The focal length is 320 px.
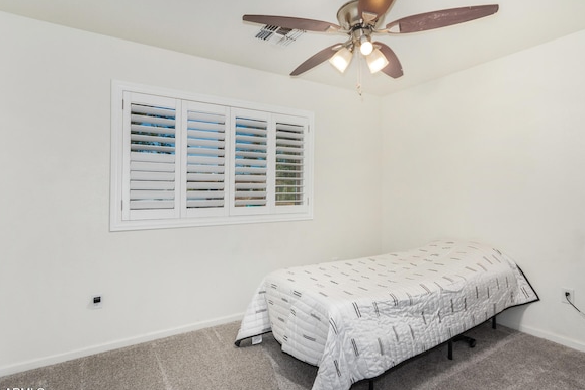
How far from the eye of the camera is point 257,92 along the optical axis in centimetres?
326

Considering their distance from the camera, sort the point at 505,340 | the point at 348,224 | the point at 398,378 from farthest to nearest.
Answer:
the point at 348,224, the point at 505,340, the point at 398,378

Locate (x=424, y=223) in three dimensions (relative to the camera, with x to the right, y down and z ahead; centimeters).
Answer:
(153, 33, 366)

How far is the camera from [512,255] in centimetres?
288

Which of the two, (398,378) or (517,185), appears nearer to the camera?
(398,378)

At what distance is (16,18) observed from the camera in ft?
7.45

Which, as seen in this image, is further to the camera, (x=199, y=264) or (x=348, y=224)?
(x=348, y=224)

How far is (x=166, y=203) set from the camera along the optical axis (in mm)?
2786

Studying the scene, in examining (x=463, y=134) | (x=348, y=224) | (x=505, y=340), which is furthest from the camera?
(x=348, y=224)

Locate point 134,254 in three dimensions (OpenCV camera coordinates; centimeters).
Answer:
(-132, 50, 268)

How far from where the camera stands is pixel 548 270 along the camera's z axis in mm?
2677

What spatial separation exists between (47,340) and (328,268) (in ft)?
7.10

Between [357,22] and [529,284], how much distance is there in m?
2.63

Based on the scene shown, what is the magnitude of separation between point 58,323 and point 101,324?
29 cm

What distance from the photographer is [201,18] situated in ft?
7.57

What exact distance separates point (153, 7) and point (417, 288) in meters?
2.61

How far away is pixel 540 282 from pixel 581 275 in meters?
0.30

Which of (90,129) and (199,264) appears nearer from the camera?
(90,129)

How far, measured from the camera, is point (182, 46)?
2734 mm

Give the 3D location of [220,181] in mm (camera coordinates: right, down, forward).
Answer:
(-689, -125, 3049)

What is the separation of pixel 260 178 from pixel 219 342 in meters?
1.55

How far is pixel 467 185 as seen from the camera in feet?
10.7

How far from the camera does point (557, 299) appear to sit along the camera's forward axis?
2.63 meters
